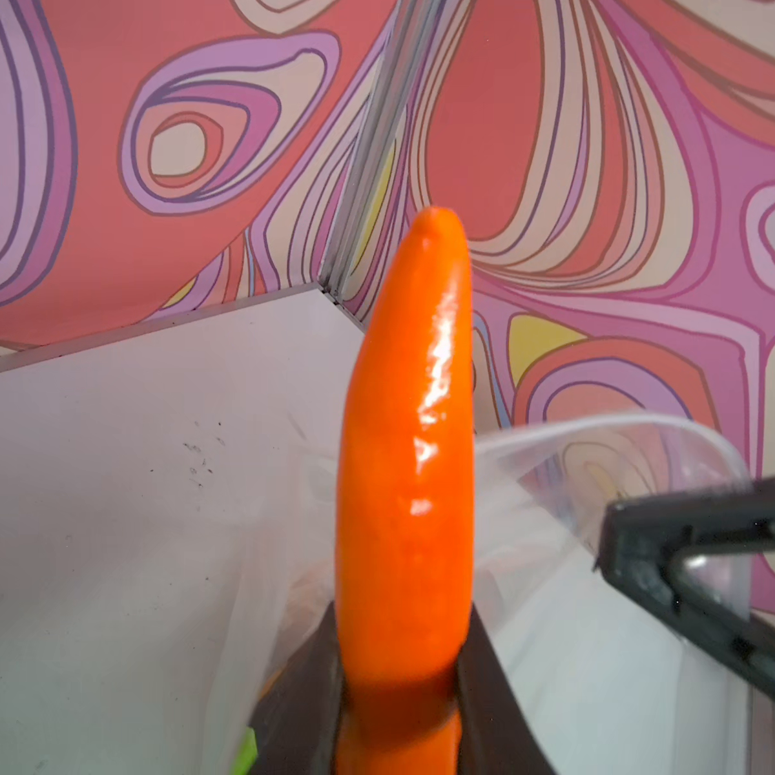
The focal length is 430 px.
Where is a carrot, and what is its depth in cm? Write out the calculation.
Pixel: (405, 450)
Edges: (338, 490), (473, 492)
Span in pixels = sqrt((473 - 338)**2 + (492 - 490)**2) = 135 px
Physical span ~ 2.3 cm
Depth = focal length * physical span / span in pixels = 430 * 2.3 / 135 = 7.3 cm
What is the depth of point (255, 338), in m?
0.563
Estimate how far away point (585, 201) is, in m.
0.473
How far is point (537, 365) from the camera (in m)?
0.568
